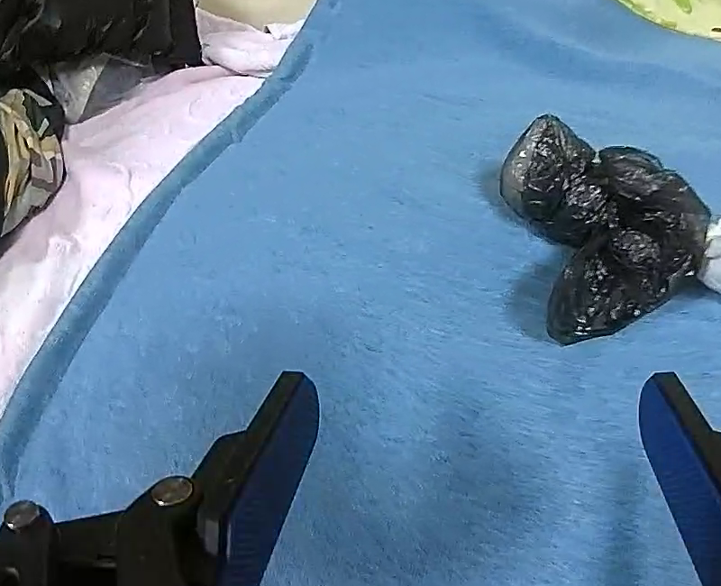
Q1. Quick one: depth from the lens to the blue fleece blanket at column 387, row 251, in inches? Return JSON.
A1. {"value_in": 12}

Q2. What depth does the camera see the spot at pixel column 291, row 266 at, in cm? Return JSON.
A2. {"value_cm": 29}

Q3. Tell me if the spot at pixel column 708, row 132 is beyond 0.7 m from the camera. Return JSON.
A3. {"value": false}

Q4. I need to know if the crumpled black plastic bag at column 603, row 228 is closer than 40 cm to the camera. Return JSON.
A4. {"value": true}

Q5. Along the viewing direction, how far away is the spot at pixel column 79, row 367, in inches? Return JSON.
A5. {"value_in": 10}

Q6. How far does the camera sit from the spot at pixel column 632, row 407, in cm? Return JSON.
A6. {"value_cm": 22}

